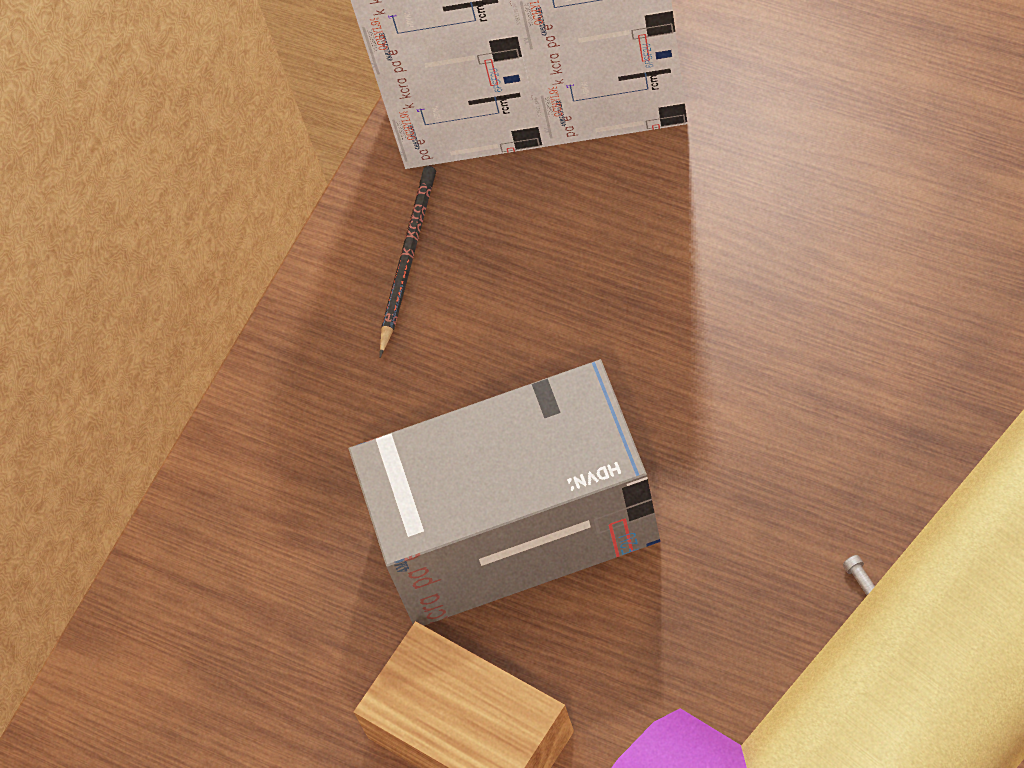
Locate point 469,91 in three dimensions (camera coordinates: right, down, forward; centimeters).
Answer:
(-2.2, -15.4, 121.6)

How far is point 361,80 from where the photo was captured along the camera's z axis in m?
2.407

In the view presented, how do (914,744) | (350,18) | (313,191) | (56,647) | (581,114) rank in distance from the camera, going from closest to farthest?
(914,744) → (56,647) → (581,114) → (313,191) → (350,18)

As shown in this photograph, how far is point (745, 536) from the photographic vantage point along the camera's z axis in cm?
113.7

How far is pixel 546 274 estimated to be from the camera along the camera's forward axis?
1226mm

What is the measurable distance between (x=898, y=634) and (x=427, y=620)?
55.0 cm

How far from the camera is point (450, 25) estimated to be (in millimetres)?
1167

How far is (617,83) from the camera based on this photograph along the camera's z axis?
122.1 centimetres

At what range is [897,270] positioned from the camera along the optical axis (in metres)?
1.197

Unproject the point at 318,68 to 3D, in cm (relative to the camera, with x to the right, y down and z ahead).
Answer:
(-20.2, -33.0, 242.2)

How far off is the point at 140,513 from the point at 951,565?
65.8 centimetres

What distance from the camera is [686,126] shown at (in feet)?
4.131

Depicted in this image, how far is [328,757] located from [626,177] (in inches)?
13.95

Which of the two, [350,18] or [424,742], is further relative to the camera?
[350,18]

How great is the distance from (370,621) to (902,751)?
57.8cm

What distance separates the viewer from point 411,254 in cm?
123.8

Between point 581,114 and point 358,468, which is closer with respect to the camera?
point 358,468
